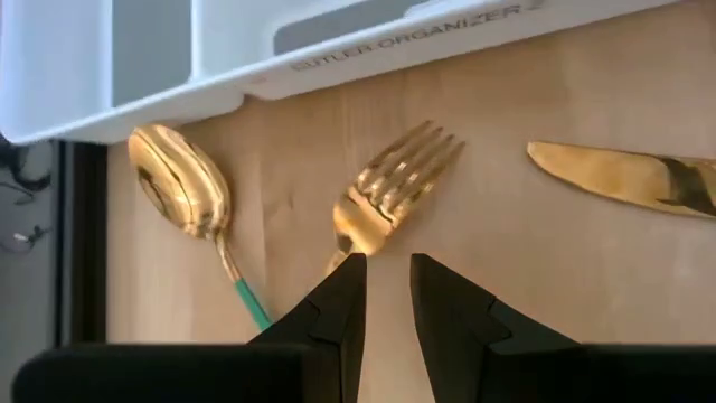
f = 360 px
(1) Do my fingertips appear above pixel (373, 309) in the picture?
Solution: Yes.
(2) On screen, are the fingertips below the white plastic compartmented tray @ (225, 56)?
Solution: Yes.
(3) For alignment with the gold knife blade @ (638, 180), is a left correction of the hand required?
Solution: No.
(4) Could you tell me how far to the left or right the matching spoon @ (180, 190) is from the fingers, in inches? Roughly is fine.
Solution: Left 4 inches.
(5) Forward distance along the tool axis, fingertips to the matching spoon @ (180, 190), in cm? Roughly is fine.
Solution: About 7 centimeters.
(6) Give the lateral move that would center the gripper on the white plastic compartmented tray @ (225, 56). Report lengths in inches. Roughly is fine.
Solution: Left 3 inches.
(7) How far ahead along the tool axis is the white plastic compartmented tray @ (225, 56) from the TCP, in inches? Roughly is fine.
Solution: About 3 inches.
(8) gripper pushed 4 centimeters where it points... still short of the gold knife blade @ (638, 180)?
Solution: No.
